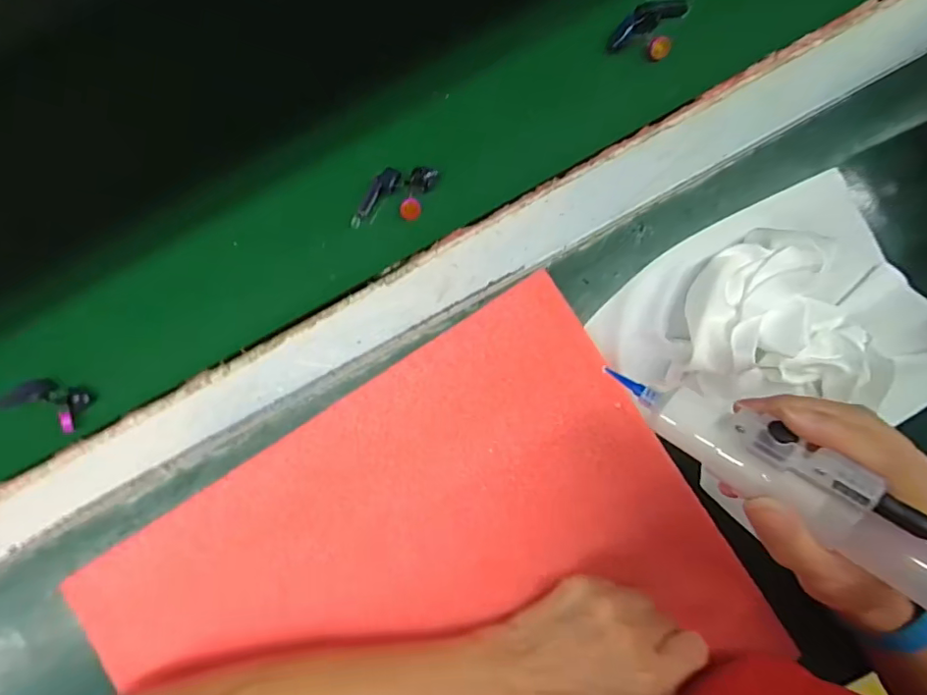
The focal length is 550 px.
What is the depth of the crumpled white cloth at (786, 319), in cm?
30.5
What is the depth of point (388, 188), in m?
0.332
